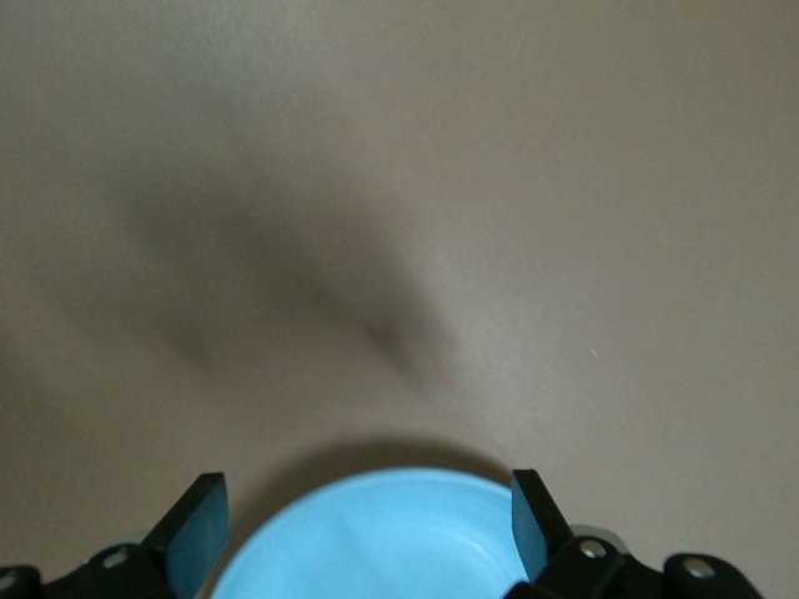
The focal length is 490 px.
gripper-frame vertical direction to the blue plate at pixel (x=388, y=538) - down
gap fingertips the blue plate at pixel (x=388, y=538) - 9.3 centimetres
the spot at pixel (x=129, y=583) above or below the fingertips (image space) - below
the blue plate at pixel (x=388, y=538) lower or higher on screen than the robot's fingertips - lower
